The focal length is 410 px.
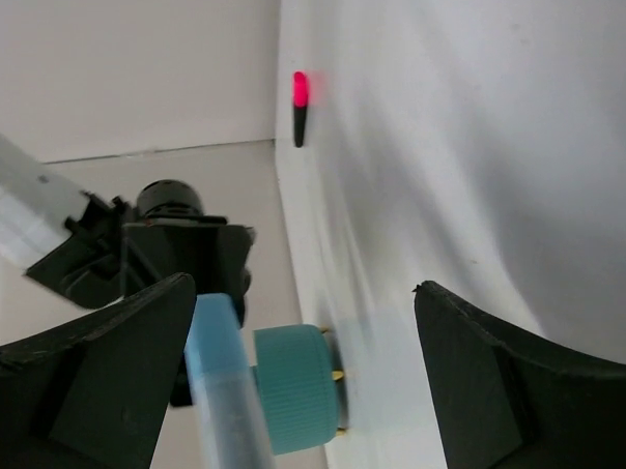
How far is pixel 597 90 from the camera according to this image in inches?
4.41

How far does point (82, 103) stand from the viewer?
769 mm

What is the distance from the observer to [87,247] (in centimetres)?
30.4

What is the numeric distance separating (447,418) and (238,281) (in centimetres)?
12.0

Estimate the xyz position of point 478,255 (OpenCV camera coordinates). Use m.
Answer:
(0.072, 0.009, 0.176)

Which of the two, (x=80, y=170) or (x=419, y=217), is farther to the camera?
(x=80, y=170)

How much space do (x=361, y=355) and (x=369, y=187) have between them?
0.163 m

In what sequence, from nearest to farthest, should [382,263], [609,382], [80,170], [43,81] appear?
[609,382] → [382,263] → [43,81] → [80,170]

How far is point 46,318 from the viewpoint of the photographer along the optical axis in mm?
728

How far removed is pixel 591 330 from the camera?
0.121m

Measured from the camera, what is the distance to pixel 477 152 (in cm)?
17.0

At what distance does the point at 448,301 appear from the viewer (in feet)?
0.385

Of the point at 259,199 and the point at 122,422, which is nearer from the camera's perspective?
the point at 122,422

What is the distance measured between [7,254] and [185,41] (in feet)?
1.769

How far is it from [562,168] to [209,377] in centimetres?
14.6

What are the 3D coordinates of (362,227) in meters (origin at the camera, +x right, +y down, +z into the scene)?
(0.040, -0.006, 0.333)

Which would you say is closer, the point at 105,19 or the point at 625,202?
the point at 625,202

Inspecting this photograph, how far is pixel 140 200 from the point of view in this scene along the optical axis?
32.7 cm

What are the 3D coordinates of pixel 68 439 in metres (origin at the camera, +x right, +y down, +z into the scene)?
(-0.047, 0.040, 0.078)

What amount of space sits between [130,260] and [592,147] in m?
0.220

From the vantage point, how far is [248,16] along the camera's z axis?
27.18 inches

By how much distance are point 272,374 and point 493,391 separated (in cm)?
38.6

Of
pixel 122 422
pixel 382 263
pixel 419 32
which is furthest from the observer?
pixel 382 263
